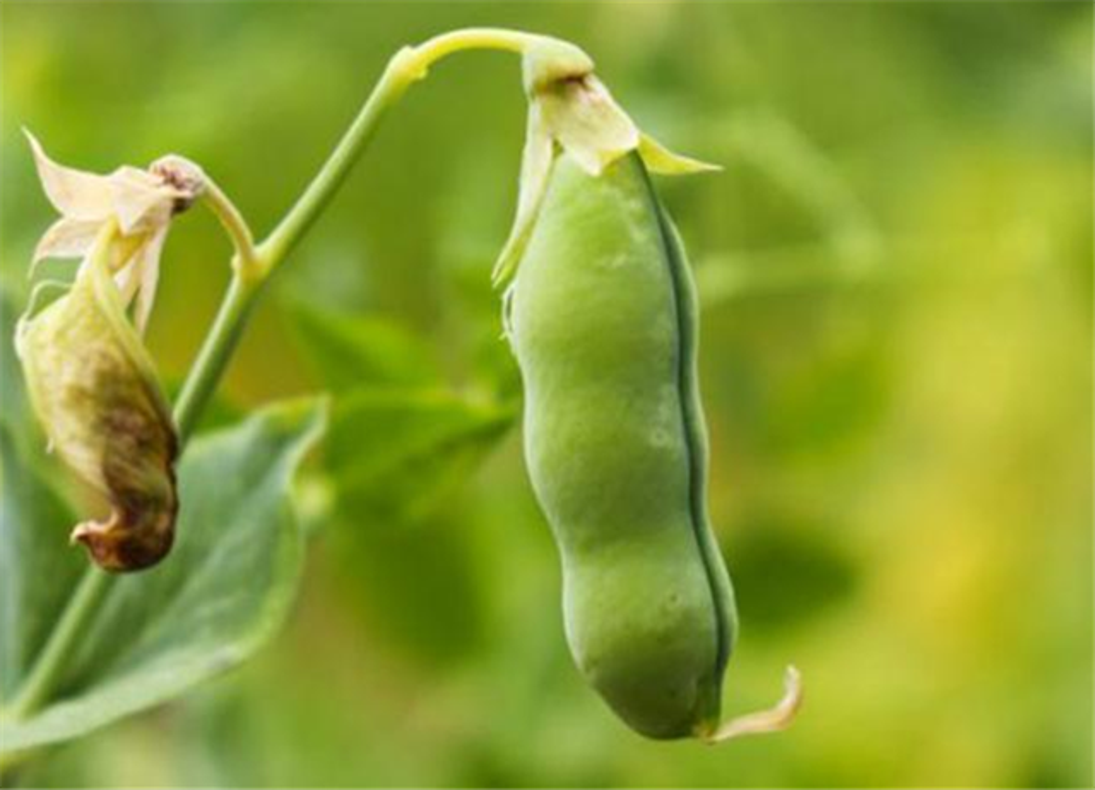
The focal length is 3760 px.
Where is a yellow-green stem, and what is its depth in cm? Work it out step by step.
Location: (245, 300)
Opposite edges: (9, 710), (471, 28)
Size in the image = sqrt((471 - 9)^2 + (710 - 28)^2) = 824 px
True size: about 5.9 cm
Distance from the camera = focal length * true size / size in the image = 3760 * 5.9 / 824 = 26.9 cm
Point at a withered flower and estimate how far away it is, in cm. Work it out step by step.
Location: (108, 354)
Opposite edges: (98, 176), (118, 570)
Size in the image = sqrt((118 - 98)^2 + (570 - 176)^2) = 395 px
True size: about 2.7 cm
Distance from the camera = focal length * true size / size in the image = 3760 * 2.7 / 395 = 25.7 cm
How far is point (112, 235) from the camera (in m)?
0.265
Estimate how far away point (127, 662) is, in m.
0.302
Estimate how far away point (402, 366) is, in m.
0.352
